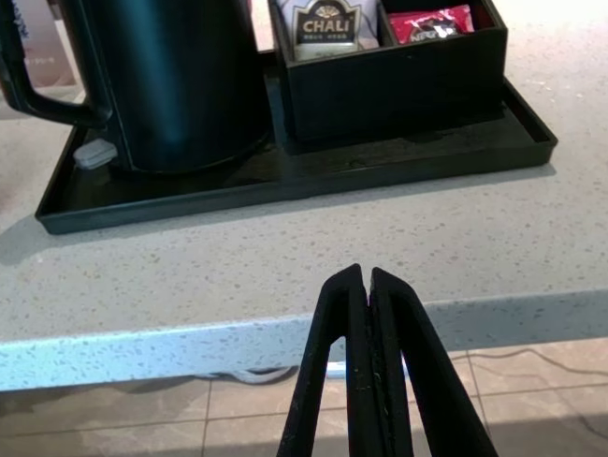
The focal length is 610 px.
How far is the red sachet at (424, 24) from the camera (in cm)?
49.3
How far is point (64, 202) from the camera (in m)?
0.448
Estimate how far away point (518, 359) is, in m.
1.435
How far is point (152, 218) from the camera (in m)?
0.427
